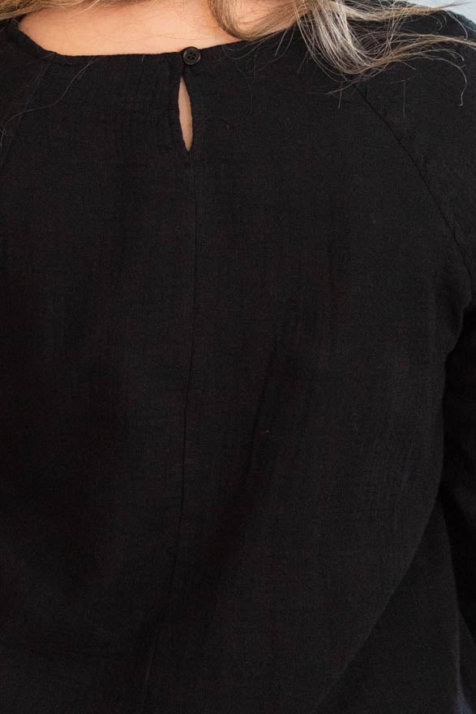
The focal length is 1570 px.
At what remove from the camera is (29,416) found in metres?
0.79

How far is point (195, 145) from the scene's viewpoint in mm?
734

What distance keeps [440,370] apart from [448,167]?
0.35 feet

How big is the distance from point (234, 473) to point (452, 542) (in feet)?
0.71

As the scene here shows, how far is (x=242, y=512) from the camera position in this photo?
77 cm

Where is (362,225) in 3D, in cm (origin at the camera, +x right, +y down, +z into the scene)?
(6, -6, 74)

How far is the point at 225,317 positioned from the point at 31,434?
0.42 ft

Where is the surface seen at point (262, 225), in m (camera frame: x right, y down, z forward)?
(0.01, -0.06, 0.73)

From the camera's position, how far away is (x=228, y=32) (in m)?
0.77

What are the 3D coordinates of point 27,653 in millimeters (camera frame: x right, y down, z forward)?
(-109, 154, 818)

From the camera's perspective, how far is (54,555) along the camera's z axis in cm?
82

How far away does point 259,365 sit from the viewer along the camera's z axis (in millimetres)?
754

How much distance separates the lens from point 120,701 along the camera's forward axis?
2.64ft

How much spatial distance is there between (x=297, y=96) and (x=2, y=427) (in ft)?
0.76

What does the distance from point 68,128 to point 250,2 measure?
12 cm

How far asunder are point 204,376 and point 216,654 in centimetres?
14

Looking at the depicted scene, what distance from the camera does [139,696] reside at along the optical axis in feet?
2.62

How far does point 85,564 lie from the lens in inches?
31.4
